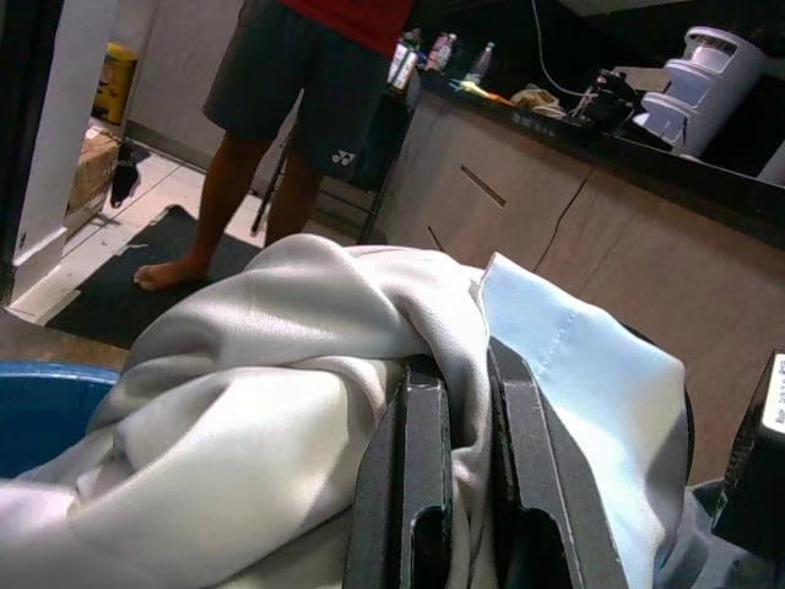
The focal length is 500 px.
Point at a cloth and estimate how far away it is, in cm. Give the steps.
Location: (282, 54)
Edge pixels: (224, 54), (372, 120)
Size in the image = √((372 - 224)² + (120 - 54)²) = 162 px
Real size ≈ 35.0 cm
Depth = focal length · real size / size in the image = 500 · 35.0 / 162 = 108.0 cm
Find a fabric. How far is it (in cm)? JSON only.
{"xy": [372, 23], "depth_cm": 106.7}
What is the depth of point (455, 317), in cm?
10.0
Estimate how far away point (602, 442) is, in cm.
11.3
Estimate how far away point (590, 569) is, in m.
0.062
